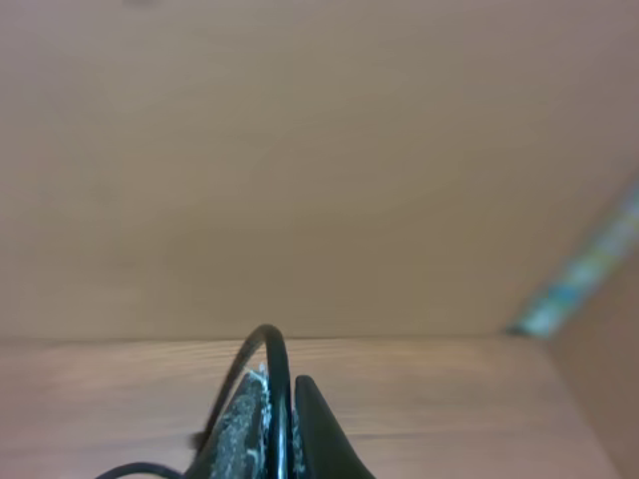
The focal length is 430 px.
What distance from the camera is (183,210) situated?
53.4 cm

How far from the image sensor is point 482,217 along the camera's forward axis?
0.616 m

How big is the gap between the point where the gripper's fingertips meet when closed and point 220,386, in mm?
615

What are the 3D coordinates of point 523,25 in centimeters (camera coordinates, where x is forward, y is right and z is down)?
(43.7, 20.1, -21.1)

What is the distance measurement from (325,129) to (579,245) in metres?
0.459

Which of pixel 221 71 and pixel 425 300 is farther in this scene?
pixel 425 300

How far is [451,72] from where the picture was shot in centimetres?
46.0

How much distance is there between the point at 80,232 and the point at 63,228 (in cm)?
2.1

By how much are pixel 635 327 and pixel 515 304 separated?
165 mm

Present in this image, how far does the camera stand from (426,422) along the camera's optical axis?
67.2cm

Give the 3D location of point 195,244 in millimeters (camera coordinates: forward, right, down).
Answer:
(573, -169, 6)

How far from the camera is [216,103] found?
446 millimetres

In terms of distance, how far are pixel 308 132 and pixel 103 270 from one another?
34.5 cm

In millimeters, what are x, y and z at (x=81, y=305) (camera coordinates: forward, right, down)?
(620, -355, 99)

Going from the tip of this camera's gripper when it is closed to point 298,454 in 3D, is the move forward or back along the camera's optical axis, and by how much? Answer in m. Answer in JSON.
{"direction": "back", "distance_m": 0.027}

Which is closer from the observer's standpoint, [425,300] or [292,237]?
[292,237]

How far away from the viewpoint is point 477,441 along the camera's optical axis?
0.662 meters

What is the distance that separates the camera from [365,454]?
62.1 cm

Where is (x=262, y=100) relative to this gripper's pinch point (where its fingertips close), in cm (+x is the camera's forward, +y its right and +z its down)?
(35.7, -5.3, -18.1)

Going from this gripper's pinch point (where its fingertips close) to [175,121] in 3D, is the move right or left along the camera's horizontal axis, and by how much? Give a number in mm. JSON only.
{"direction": "left", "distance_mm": 149}

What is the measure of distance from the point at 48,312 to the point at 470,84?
2.122 ft

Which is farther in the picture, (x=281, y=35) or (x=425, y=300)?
(x=425, y=300)

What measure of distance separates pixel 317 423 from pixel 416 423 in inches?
26.13

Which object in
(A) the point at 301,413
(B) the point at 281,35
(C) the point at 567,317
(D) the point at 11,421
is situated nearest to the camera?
(A) the point at 301,413

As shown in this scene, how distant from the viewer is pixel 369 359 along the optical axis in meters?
0.738

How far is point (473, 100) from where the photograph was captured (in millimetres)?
486

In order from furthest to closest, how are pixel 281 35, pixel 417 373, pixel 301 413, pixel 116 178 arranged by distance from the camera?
pixel 417 373
pixel 116 178
pixel 281 35
pixel 301 413
